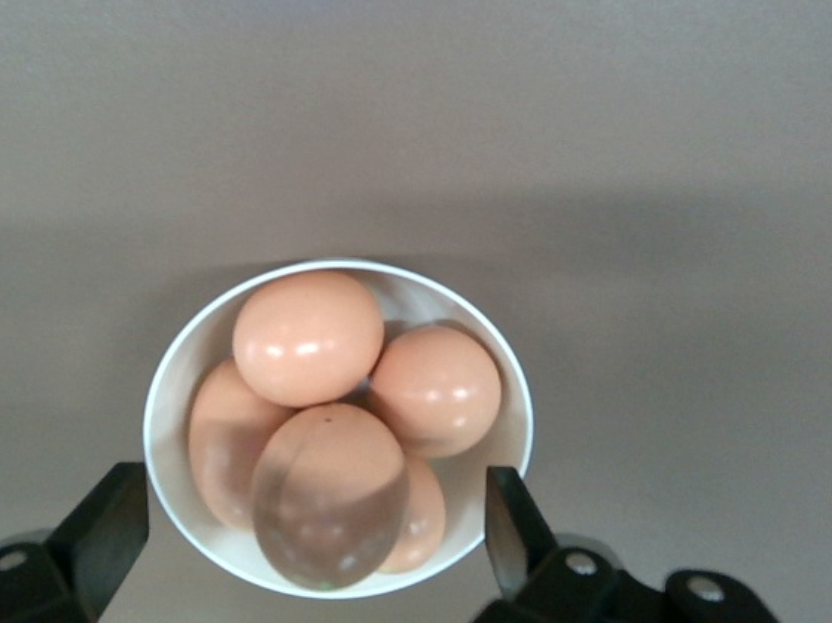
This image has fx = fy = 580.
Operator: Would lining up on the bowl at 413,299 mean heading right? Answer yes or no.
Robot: yes
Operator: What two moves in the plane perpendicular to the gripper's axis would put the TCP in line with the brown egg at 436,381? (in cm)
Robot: right: 3.4 cm and up: 2.5 cm
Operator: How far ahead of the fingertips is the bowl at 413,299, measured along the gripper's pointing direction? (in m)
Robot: 0.029 m
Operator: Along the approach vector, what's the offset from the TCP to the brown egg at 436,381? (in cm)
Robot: 0.9 cm
